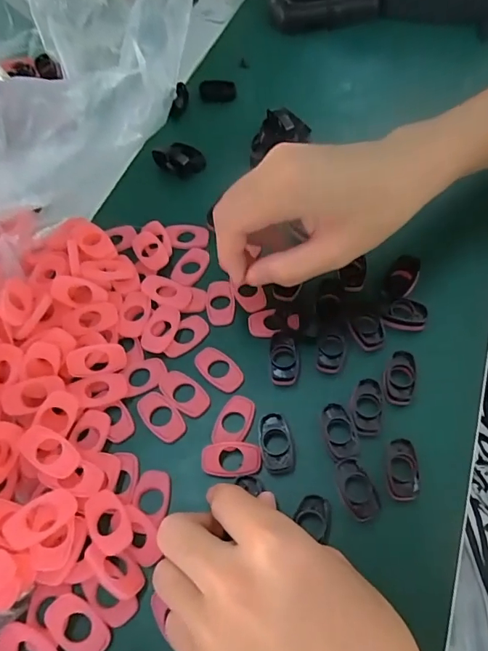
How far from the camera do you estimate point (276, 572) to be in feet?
0.523

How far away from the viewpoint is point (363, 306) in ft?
0.967

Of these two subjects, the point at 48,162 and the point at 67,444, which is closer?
the point at 67,444

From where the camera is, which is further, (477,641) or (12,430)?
(477,641)

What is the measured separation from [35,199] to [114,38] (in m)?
0.191

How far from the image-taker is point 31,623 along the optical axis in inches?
8.42

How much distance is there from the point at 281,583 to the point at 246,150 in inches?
16.01

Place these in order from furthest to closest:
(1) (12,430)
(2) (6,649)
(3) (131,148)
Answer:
(3) (131,148), (1) (12,430), (2) (6,649)

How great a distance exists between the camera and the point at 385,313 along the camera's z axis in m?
0.292

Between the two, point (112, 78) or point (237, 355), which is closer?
point (237, 355)

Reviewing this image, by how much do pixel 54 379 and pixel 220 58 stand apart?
0.366 m

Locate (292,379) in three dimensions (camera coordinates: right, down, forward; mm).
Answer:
(30, 34, 273)

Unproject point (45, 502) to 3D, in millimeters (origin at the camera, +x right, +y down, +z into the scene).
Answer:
(-97, 88, 227)

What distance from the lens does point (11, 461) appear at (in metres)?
0.248

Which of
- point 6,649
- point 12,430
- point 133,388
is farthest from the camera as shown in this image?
point 133,388

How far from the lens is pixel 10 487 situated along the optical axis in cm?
24.4

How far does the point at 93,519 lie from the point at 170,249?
0.595 feet

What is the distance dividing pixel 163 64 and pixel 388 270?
0.842 feet

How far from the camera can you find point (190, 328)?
0.297 m

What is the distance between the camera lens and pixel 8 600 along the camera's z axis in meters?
0.206

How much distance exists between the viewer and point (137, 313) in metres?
0.307

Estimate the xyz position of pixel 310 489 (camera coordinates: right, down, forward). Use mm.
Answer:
(38, 93, 245)

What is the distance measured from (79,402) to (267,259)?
133mm
